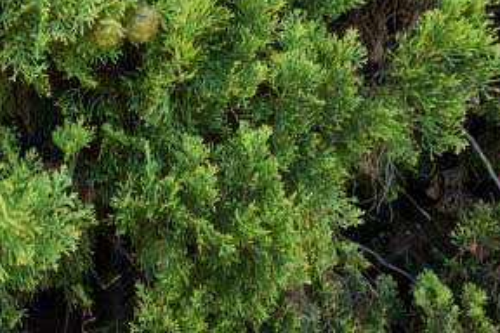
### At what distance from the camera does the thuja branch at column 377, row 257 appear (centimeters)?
94.0cm.

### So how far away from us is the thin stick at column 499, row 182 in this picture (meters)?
0.878m.

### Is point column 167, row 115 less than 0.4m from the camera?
No.

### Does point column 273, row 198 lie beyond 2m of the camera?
No.

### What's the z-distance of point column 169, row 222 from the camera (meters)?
0.657m.

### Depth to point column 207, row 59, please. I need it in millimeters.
658mm.

